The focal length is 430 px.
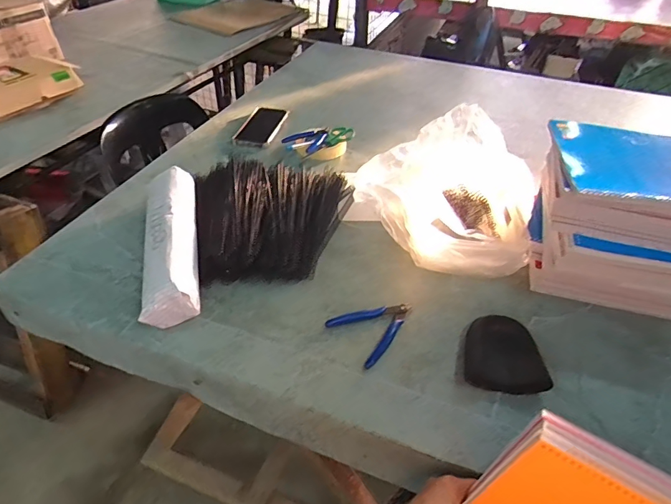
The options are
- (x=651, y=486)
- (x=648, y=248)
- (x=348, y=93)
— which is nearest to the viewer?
(x=651, y=486)

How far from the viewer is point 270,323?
0.583 m

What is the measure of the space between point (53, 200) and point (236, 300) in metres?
1.398

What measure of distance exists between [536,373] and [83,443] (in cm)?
131.2

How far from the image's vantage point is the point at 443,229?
621 mm

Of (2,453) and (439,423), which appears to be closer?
(439,423)

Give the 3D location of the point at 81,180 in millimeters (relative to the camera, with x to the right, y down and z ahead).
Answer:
(-1026, -288, 1749)

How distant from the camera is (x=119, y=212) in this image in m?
0.756

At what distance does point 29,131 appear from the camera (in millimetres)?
1208

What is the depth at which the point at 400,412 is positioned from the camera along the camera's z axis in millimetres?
514

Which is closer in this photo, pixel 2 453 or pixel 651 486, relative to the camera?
pixel 651 486

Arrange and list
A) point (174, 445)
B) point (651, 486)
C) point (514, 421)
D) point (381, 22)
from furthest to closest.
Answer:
1. point (381, 22)
2. point (174, 445)
3. point (514, 421)
4. point (651, 486)

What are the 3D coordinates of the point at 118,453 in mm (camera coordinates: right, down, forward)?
(-621, 576, 1238)

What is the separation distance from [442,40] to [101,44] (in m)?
1.527

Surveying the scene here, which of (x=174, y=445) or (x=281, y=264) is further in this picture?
(x=174, y=445)

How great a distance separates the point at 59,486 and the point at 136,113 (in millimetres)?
1030

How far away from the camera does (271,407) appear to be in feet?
1.722

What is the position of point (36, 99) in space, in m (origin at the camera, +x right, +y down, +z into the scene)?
(-0.866, -0.441, 1.254)

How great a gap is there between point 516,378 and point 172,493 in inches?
43.20

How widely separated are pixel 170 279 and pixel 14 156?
0.888 meters

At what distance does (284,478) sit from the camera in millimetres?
1014

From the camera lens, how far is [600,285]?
612 mm

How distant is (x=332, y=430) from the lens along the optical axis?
1.672 feet
